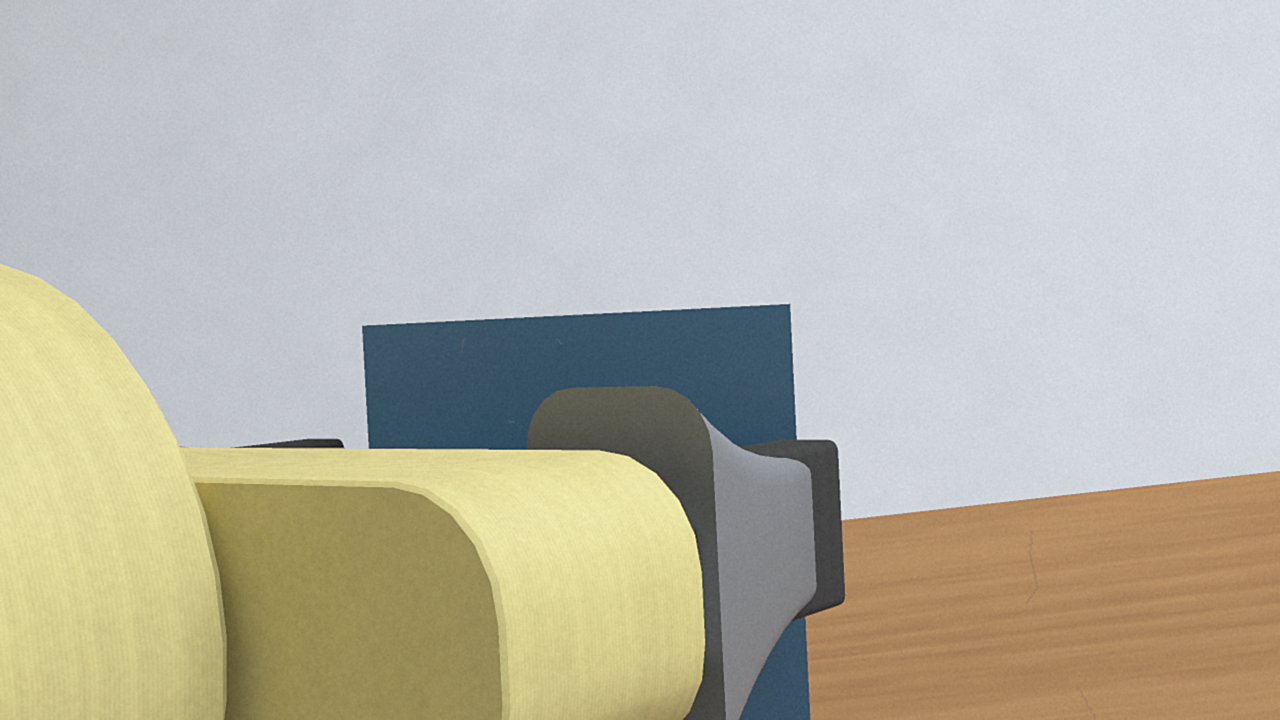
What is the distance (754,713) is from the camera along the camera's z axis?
0.731 feet

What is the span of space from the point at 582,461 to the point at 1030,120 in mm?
1129

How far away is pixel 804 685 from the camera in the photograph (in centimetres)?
22.3

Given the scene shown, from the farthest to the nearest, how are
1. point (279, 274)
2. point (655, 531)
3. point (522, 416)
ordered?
1. point (279, 274)
2. point (522, 416)
3. point (655, 531)

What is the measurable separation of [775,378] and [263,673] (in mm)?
90

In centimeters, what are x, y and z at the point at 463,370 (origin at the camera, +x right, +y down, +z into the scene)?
(-2.2, 0.1, 21.9)

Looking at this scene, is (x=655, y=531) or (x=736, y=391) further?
(x=736, y=391)

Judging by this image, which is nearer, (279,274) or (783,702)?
(783,702)

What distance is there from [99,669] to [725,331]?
0.335 feet

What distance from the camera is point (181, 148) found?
1.23 metres

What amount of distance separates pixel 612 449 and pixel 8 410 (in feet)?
0.19

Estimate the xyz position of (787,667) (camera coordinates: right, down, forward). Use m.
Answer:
(0.019, 0.039, 0.223)

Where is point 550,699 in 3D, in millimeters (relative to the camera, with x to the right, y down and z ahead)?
(-7, 27, 140)

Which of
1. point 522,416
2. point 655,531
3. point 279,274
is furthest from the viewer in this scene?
point 279,274

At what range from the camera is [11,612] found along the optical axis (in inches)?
5.29

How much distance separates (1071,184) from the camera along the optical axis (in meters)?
1.21

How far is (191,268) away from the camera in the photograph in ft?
3.88

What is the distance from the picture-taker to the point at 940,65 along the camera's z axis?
1256 mm

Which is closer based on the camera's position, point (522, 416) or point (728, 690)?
point (728, 690)

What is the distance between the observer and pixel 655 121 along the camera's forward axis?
1.24 metres

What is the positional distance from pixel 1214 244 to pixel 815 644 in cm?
90.4

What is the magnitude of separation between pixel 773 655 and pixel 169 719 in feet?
0.31

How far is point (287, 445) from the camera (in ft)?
0.84
